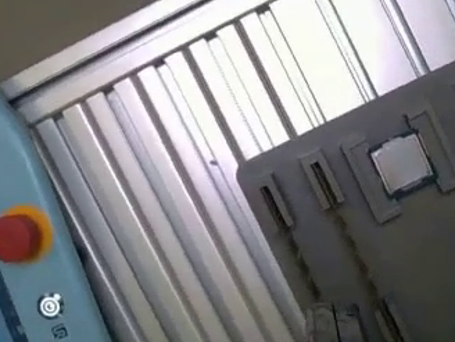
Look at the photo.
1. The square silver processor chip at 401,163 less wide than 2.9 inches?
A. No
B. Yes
B
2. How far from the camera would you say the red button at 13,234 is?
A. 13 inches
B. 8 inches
A
